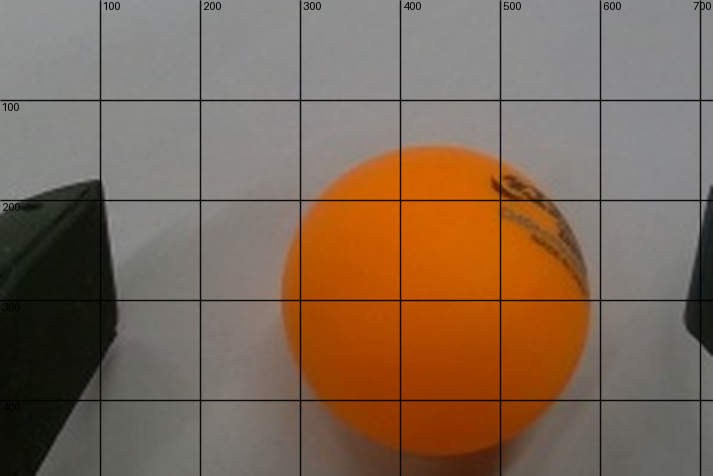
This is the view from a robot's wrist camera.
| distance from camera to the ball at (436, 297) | 7.3 cm. |
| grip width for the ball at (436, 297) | 3.8 cm. |
